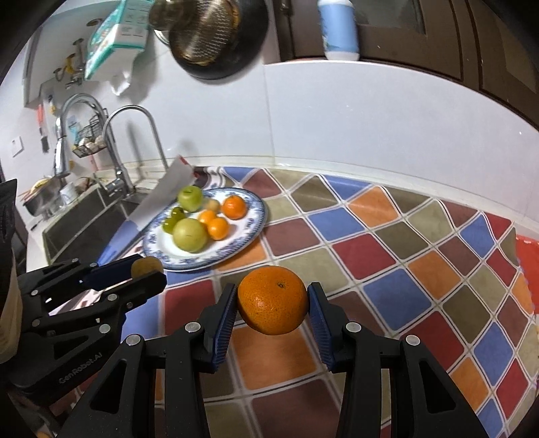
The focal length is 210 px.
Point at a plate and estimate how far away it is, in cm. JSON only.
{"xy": [158, 244], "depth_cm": 30.5}
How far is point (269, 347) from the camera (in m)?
0.178
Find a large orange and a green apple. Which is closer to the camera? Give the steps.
Large orange: pixel (272, 295), depth ≈ 10.4 cm
Green apple: pixel (189, 235), depth ≈ 26.5 cm
Depths: 10.4 < 26.5
Answer: large orange
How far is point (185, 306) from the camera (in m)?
0.221
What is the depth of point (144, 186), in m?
0.557
